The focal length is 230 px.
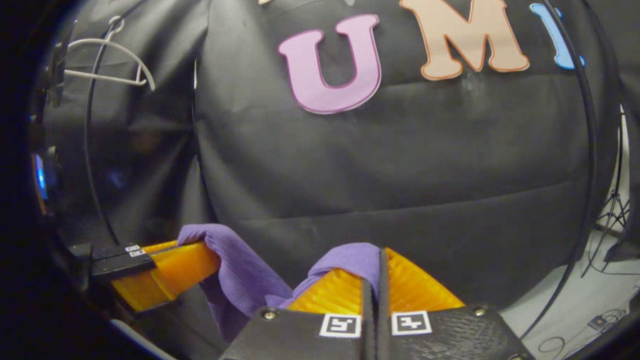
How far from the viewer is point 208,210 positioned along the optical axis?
732mm

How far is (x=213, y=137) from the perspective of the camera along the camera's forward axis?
2.118 feet

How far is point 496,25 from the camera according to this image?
12.78 inches

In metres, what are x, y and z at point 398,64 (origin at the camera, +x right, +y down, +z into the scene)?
(0.175, -0.311, 0.452)

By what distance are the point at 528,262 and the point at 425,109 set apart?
669mm

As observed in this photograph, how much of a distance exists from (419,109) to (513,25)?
436mm

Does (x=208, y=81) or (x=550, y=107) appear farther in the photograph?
(x=208, y=81)

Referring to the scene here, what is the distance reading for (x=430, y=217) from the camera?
51.4 centimetres

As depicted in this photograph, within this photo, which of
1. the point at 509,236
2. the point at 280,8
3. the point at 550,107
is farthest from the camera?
the point at 280,8

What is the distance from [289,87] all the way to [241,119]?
17.8 centimetres

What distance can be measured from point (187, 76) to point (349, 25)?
1.686 feet

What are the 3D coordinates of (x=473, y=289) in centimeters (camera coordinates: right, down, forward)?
(46.2, 42.9, 53.7)

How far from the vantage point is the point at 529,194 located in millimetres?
415

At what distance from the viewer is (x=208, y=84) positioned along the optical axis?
578 millimetres

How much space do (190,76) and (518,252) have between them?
1188 mm

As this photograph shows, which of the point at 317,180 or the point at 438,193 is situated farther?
the point at 317,180

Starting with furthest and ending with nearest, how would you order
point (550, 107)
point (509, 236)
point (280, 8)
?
point (280, 8) > point (509, 236) > point (550, 107)

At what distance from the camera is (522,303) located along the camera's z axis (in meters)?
0.58

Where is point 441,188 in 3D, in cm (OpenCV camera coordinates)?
(28.8, 2.8, 48.9)

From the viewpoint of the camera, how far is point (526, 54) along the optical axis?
322mm

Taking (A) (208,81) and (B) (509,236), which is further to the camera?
(A) (208,81)

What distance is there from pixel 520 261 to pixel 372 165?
604 millimetres

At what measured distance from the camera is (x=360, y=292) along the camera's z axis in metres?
0.10
